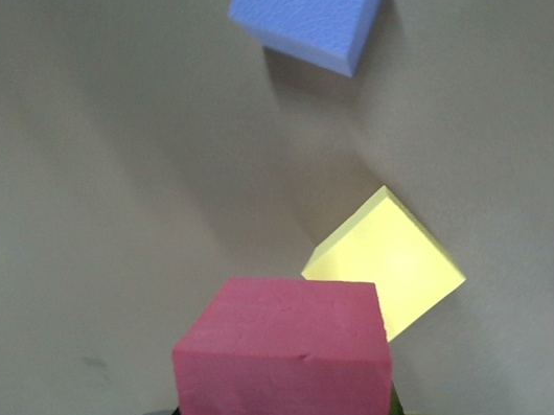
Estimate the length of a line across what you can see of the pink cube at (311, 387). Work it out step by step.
True size ≈ 6.0 cm
Endpoints: (178, 387), (390, 387)
Size in the image = 390 − 178 = 212 px
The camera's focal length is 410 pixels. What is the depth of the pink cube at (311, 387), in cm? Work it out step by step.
Depth = focal length × true size / size in the image = 410 × 6.0 / 212 = 11.6 cm
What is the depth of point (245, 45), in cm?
24.9
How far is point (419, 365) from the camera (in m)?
0.29
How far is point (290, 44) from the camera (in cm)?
20.7
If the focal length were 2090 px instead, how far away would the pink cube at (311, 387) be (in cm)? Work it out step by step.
Depth = focal length × true size / size in the image = 2090 × 6.0 / 212 = 59.2 cm
